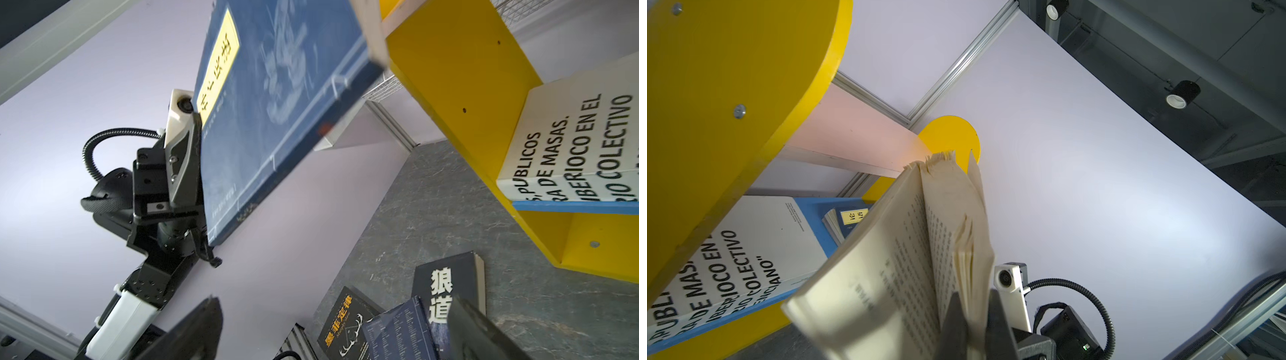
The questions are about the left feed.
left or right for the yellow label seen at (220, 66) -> Left
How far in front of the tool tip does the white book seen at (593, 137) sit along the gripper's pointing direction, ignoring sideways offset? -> 17.5 centimetres
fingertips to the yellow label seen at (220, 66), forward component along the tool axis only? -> 12.0 centimetres
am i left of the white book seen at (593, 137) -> Yes
